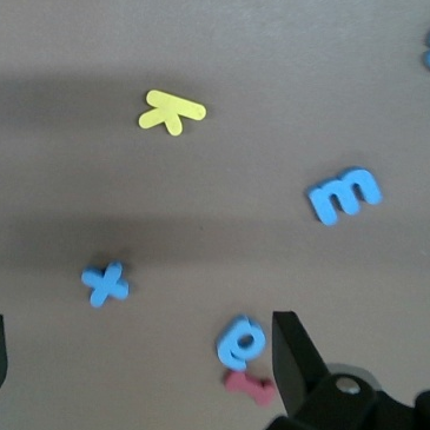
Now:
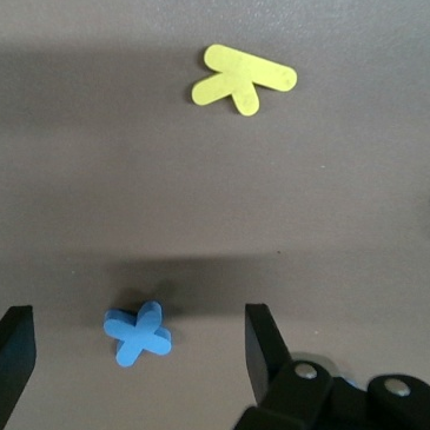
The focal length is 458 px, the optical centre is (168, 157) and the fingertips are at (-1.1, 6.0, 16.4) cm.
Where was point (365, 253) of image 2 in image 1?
[259, 229]
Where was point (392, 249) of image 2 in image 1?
[277, 226]
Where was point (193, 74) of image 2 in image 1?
[139, 107]
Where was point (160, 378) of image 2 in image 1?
[122, 317]
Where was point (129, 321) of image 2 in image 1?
[99, 274]
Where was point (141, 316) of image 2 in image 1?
[108, 271]
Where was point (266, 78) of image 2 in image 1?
[186, 111]
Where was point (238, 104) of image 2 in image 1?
[169, 128]
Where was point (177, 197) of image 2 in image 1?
[130, 189]
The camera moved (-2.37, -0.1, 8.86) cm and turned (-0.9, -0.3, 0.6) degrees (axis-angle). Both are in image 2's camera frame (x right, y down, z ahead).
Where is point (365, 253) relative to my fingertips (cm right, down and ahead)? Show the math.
In image 1: (259, 229)
Lens distortion: small
Without the rotation = (259, 229) rotated by (0.9, 0.3, -0.6) degrees = (262, 221)
Parallax in x = 262 - 365 = -103 px
Pixels from centre = 262 - 168 = 94 px
Depth = (focal length * move right - pixels from centre * move ahead) / parallax = (458 * (-2.37) - 94 * 8.86) / (-103) = (-1085.46 - 832.84) / (-103) = -1918.3 / (-103) = 18.6 cm
Right of the camera = (x - centre x) * depth / focal length = (365 - 168) * 18.6 / 458 = 8.0 cm
Down from the camera = (y - centre y) * depth / focal length = (253 - 157) * 18.6 / 458 = 3.9 cm
From the fingertips = (right, down, depth) - fingertips = (8.0, 3.9, 18.6) - (-1.1, 6.0, 16.4) = (9.1, -2.1, 2.2) cm
Between the fingers? no
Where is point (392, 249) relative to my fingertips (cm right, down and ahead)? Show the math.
In image 1: (277, 226)
Lens distortion: small
Without the rotation = (277, 226) rotated by (0.9, 0.3, -0.6) degrees = (280, 218)
Parallax in x = 280 - 392 = -112 px
Pixels from centre = 280 - 168 = 112 px
Depth = (focal length * move right - pixels from centre * move ahead) / parallax = (458 * (-2.37) - 112 * 8.86) / (-112) = (-1085.46 - 992.32) / (-112) = -2077.78 / (-112) = 18.6 cm
Right of the camera = (x - centre x) * depth / focal length = (392 - 168) * 18.6 / 458 = 9.1 cm
Down from the camera = (y - centre y) * depth / focal length = (249 - 157) * 18.6 / 458 = 3.7 cm
From the fingertips = (right, down, depth) - fingertips = (9.1, 3.7, 18.6) - (-1.1, 6.0, 16.4) = (10.2, -2.3, 2.2) cm
Between the fingers? no
